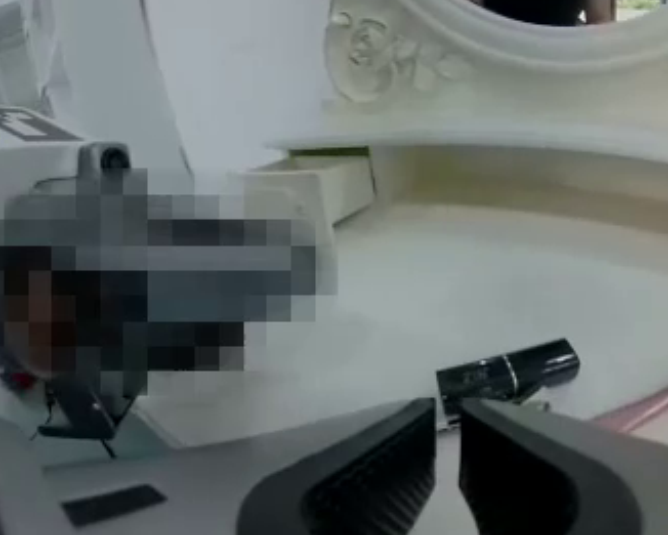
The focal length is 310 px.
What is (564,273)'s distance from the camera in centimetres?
18.9

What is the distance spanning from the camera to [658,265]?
0.15 metres

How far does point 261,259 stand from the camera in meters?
0.12

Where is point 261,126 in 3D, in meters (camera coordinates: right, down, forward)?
(-0.172, -0.303, 0.672)

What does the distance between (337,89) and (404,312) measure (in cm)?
37.6

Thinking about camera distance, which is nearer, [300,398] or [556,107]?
[300,398]

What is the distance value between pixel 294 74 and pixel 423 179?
332 mm

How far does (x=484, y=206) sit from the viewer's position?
30.9 cm

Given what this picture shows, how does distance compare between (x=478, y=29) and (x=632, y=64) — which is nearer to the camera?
(x=632, y=64)

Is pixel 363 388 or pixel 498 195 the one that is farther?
pixel 498 195

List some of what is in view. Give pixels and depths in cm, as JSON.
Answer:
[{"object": "black tube", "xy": [509, 374], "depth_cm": 13.3}, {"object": "slim pink pencil", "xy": [664, 396], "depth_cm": 8.8}]

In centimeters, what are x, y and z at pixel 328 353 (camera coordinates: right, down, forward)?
(-0.5, 5.6, 20.5)

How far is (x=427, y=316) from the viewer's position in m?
0.20

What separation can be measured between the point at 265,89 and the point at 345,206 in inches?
16.66

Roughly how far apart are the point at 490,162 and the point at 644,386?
323 mm

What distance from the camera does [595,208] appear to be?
0.24 metres

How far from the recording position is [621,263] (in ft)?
0.57

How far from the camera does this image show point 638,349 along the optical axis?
11.9 cm
